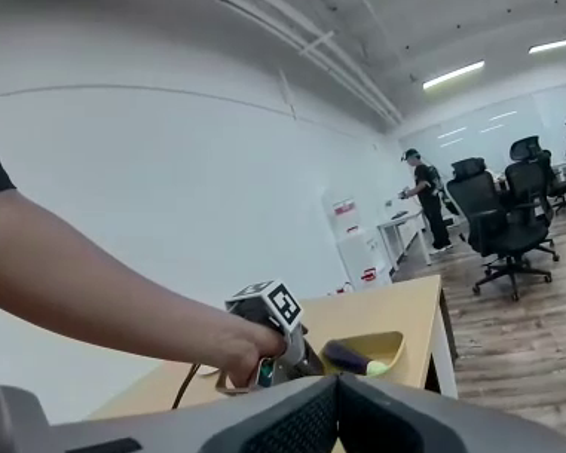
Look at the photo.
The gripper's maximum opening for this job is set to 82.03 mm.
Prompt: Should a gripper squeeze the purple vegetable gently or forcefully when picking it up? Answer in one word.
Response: Gently

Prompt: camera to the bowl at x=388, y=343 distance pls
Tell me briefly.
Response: Around 0.3m.

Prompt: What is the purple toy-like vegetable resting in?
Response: It is resting in a yellow tray on the table.

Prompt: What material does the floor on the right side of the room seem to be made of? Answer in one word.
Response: Wood

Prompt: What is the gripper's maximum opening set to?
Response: 82.03 mm

